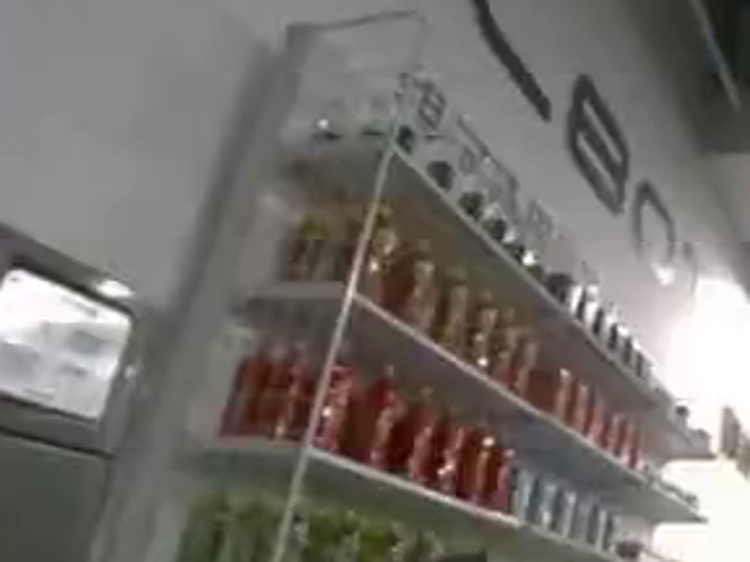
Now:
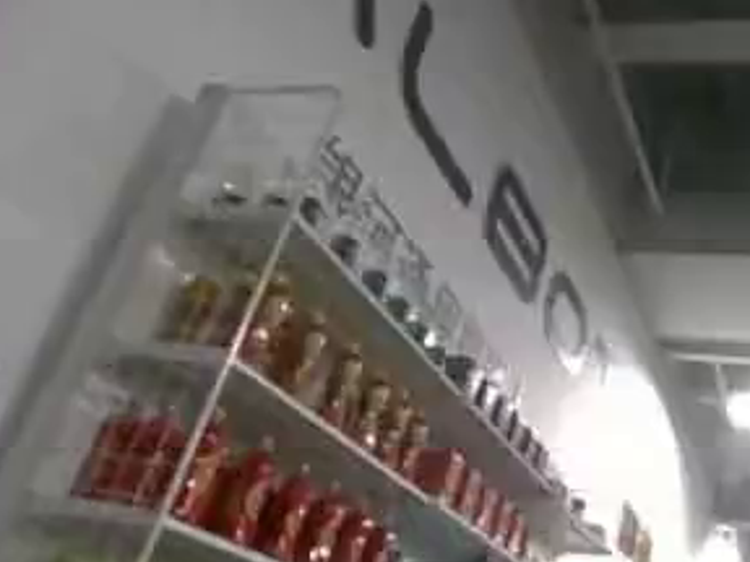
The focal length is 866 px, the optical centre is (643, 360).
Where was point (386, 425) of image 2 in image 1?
[496, 346]
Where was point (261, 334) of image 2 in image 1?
[373, 266]
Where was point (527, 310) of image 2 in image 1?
[615, 222]
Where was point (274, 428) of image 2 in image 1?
[395, 356]
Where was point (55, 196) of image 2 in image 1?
[168, 150]
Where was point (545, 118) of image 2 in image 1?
[617, 22]
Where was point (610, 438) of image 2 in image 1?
[707, 344]
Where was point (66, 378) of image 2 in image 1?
[202, 323]
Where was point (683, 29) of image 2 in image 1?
out of view
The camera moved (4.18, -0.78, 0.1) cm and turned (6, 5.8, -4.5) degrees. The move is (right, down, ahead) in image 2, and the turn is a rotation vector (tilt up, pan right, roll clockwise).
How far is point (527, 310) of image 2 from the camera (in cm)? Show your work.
Same point in image 1: (615, 222)
Lens distortion: small
With the camera's turn undone = (615, 222) rotated by (-6, -5.8, 4.5) degrees = (535, 308)
Shift in x = 535 − 527 = 8 px, too small to triangulate
Estimated depth ≈ 386.1 cm
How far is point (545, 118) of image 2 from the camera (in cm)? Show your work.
Same point in image 1: (617, 22)
Lens distortion: small
With the camera's turn undone = (617, 22) rotated by (-6, -5.8, 4.5) degrees = (554, 117)
Shift in x = 554 − 545 = 9 px, too small to triangulate
Estimated depth ≈ 394.7 cm
